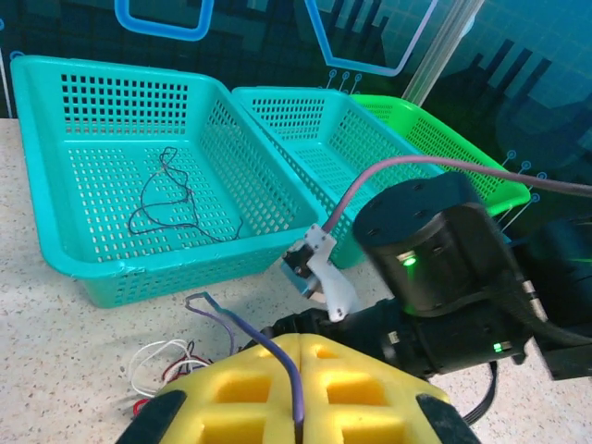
Give your best guess for how wide the teal basket located at 99,120 is. -> 10.3 inches
Depth to the teal basket located at 99,120, please. -> 19.7 inches
depth from camera for the green basket located at 424,131 -> 33.4 inches
